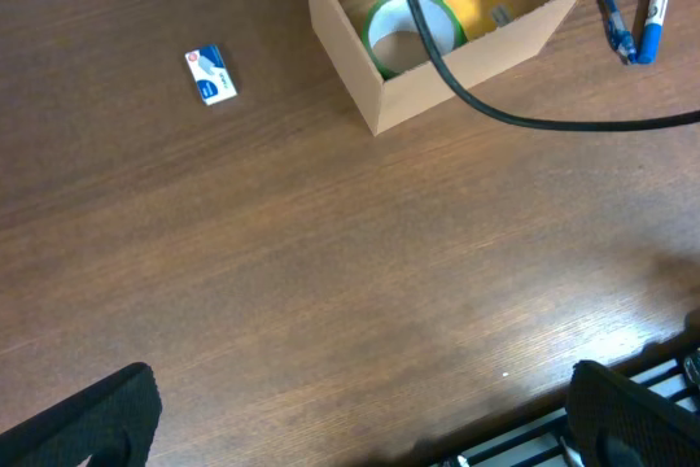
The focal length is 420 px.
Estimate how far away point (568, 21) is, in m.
0.435
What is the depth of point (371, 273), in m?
0.390
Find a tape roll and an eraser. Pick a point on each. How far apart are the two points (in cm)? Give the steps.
Tape roll: pixel (386, 26), depth ≈ 40.7 cm
Eraser: pixel (217, 90), depth ≈ 39.6 cm
Offset in the image plane ≈ 17.4 cm
Depth offset = 40.7 - 39.6 = 1.1 cm
Straight-line distance = √(offset in the image plane² + depth offset²) = √(17.4² + 1.1²) = 17.4 cm
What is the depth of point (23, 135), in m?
0.399
